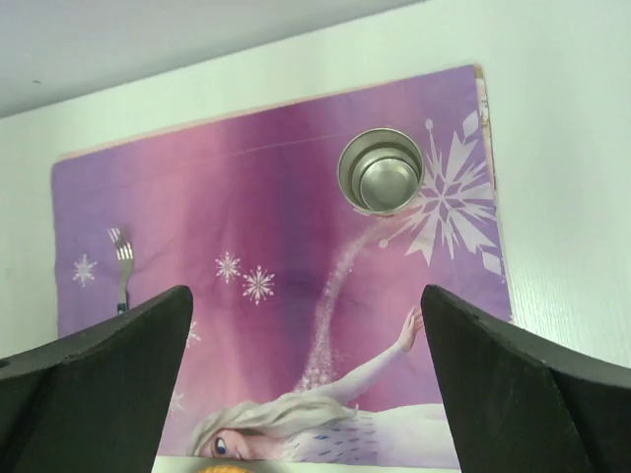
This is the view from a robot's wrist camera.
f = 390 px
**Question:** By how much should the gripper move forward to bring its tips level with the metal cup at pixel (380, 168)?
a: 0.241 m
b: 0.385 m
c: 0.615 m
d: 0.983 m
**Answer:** a

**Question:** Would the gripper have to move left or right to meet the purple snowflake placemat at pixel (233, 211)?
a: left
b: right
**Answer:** a

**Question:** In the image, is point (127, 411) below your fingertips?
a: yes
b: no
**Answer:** a

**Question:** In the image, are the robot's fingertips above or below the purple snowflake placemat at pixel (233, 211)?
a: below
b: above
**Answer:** a

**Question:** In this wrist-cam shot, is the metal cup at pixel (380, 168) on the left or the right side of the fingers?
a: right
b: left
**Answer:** a

